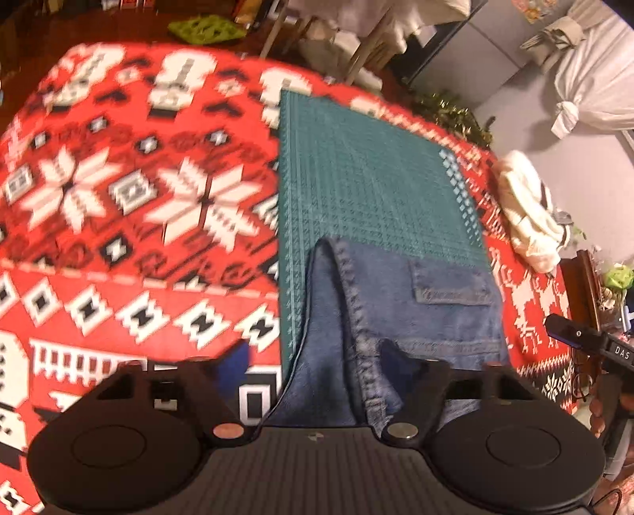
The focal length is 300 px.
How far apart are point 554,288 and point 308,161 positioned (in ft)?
1.765

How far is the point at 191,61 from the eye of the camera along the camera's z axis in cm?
27.3

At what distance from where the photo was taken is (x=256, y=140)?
0.882 ft

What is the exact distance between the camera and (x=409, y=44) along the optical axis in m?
1.268

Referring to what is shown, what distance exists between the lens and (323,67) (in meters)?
1.143

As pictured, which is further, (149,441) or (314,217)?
(314,217)

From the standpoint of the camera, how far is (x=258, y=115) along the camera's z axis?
11.08 inches

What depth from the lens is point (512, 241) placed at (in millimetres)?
406

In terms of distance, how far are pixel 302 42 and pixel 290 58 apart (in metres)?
0.145

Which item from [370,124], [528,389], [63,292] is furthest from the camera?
[370,124]

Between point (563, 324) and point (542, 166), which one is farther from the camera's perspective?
point (542, 166)

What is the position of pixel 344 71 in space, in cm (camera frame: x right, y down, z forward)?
(12.9, -96.6, 113.9)

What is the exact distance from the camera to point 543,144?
1154 millimetres

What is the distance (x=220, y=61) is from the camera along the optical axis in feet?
0.951

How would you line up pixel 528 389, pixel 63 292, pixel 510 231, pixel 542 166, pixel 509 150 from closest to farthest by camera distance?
pixel 528 389 → pixel 63 292 → pixel 510 231 → pixel 542 166 → pixel 509 150

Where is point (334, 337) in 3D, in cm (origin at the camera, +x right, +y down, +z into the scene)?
(1.4, 4.6, 22.0)

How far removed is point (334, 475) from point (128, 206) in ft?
0.767

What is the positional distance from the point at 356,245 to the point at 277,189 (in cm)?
9.0

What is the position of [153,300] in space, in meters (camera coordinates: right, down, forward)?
(-0.116, 0.017, 0.187)

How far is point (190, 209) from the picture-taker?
219mm

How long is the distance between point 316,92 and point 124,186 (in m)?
0.271

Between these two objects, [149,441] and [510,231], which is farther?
[510,231]

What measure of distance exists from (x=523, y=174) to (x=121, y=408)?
1.851 feet
